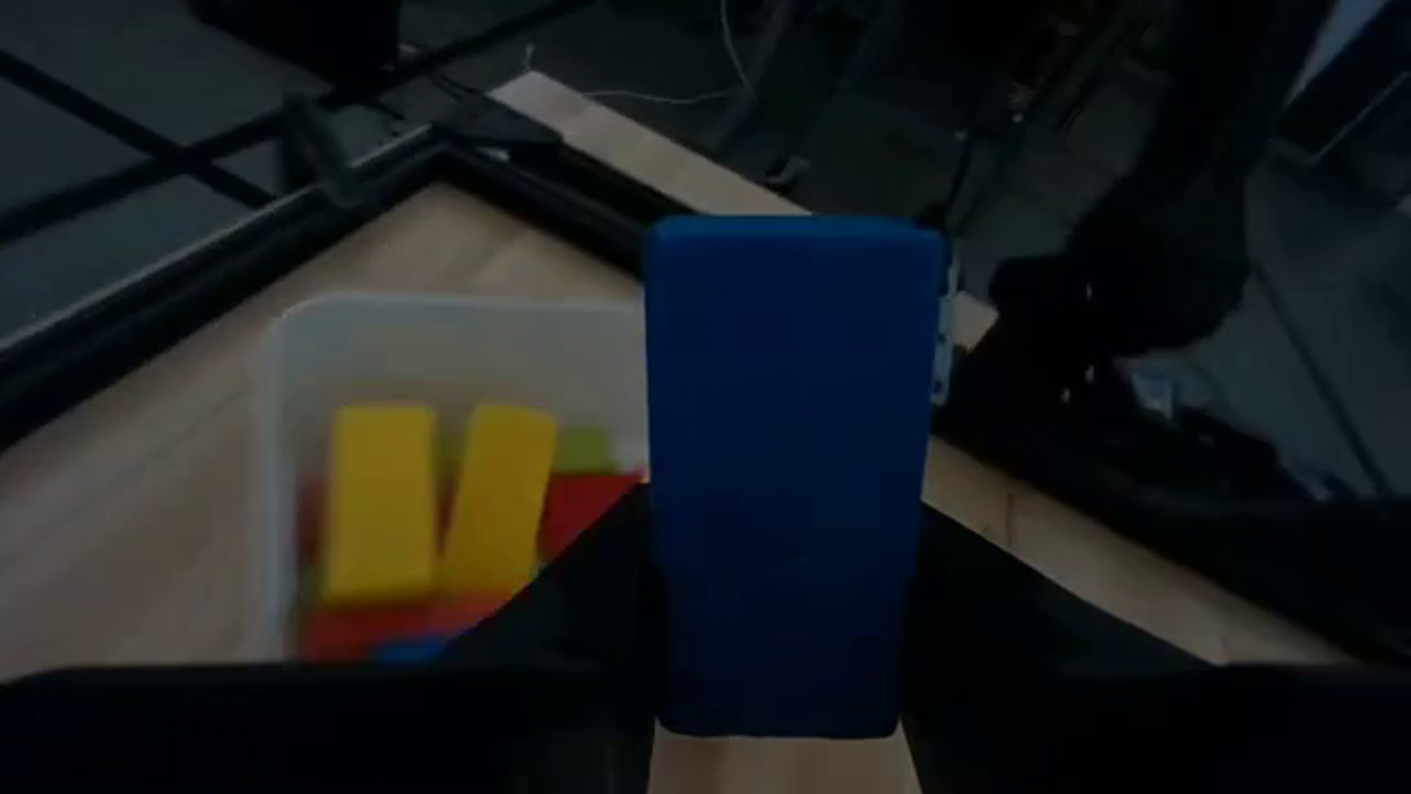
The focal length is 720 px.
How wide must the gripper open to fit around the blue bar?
Around 0.030 m.

